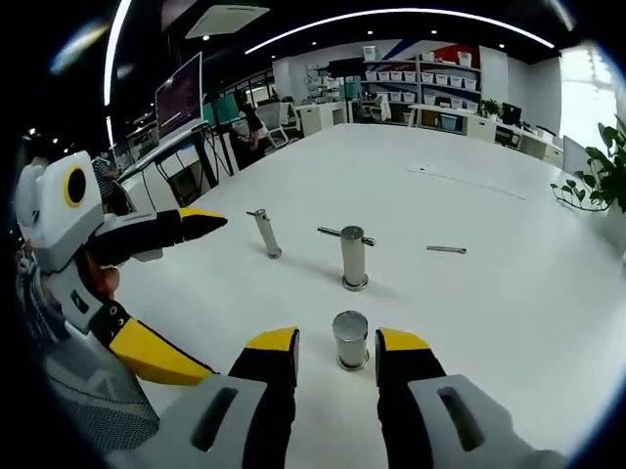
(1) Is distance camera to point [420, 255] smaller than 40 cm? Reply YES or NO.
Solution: YES.
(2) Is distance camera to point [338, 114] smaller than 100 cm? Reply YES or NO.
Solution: NO.
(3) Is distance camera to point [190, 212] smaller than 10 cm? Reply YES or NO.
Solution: NO.
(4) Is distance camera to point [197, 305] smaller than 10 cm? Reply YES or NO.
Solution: NO.
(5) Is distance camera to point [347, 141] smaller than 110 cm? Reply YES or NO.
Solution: YES.
